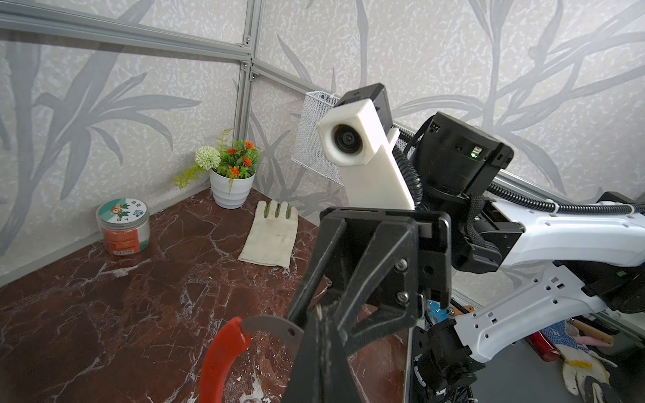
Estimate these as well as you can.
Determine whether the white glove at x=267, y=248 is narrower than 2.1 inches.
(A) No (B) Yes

(A)

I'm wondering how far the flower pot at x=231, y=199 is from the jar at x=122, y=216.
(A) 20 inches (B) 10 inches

(B)

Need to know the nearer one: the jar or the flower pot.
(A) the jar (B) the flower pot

(A)

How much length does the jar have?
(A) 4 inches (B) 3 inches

(A)

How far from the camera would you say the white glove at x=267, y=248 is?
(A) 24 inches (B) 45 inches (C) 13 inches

(A)

